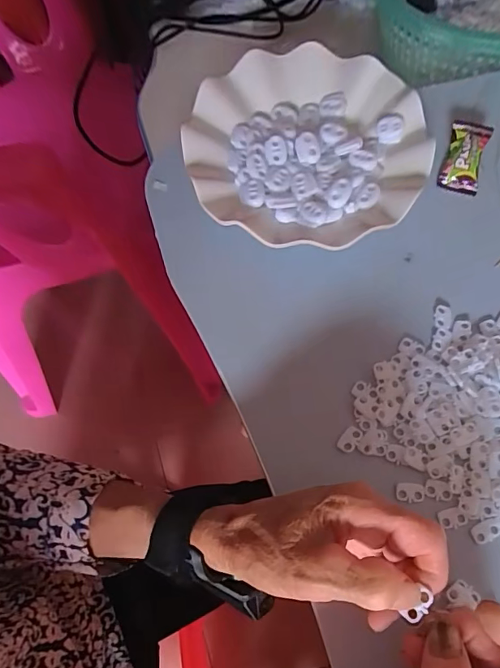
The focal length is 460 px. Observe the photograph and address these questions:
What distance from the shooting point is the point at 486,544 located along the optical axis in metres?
0.239

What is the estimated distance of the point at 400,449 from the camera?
0.910 ft

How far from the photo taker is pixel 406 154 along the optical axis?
15.12 inches

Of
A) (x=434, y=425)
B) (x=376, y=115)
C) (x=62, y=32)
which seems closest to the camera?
(x=434, y=425)

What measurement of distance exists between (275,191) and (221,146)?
6.3cm

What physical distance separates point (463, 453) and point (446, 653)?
134mm

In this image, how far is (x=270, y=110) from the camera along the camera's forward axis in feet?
1.397

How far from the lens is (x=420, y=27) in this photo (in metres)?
0.470

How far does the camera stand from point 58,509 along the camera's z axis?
28.0cm

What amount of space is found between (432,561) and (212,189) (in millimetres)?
299

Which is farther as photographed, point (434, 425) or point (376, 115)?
point (376, 115)

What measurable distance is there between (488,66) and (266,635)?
939 mm

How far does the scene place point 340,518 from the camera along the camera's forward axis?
199 mm

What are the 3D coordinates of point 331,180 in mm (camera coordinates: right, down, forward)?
(68, -102, 377)

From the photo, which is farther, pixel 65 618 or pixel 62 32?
pixel 62 32

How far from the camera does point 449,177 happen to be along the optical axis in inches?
15.13

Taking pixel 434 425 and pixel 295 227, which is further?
pixel 295 227

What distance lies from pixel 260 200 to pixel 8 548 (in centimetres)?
29.7

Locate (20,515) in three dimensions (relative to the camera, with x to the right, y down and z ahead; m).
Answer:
(-0.140, 0.120, 0.286)

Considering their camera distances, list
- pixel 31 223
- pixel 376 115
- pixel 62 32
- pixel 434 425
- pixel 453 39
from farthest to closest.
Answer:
pixel 62 32 > pixel 31 223 > pixel 453 39 > pixel 376 115 > pixel 434 425

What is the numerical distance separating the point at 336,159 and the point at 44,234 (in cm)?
49.6

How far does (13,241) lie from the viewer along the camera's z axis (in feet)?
2.488

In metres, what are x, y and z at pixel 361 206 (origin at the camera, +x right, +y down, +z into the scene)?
(0.089, -0.083, 0.365)
